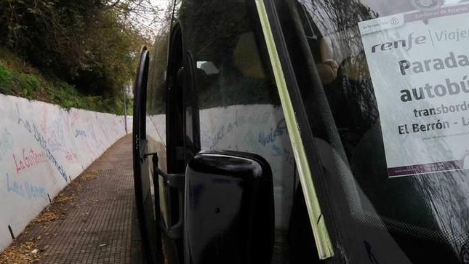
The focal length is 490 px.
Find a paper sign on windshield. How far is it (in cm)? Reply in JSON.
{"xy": [442, 92], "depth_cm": 76.8}
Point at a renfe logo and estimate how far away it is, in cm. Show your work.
Pixel: (401, 43)
Endpoints: (371, 49), (426, 38)
Size in the image = √((426 − 371)² + (49 − 38)²) = 56 px
Physical size ≈ 9.1 cm
Depth = focal length × physical size ÷ size in the image = 490 × 9.1 ÷ 56 = 79.6 cm
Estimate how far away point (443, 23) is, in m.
0.79
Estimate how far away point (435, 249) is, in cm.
72.3
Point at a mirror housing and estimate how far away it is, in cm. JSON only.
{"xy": [227, 237], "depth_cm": 83.1}
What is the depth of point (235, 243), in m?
0.83
